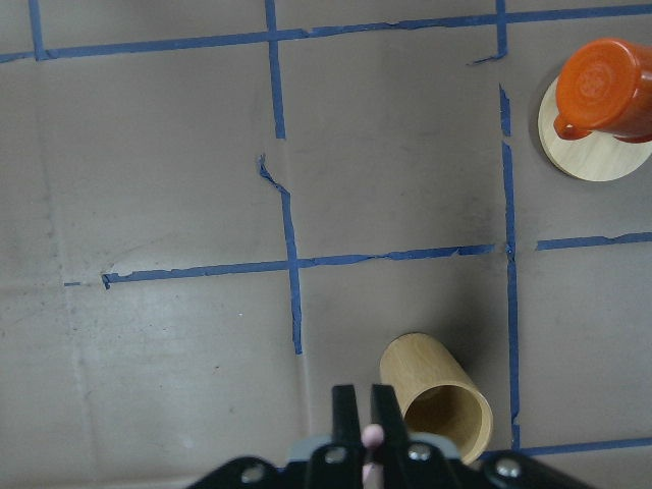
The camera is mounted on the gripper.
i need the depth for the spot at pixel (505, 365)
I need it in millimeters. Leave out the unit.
526
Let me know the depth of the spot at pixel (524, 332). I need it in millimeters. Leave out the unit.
521
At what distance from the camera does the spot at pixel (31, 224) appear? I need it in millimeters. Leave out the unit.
503
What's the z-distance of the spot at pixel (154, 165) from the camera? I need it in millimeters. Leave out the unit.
497
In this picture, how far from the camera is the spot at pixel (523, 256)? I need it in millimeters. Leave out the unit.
511
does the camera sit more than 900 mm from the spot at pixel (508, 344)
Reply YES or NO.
NO.
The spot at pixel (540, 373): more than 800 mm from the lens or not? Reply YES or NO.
NO.
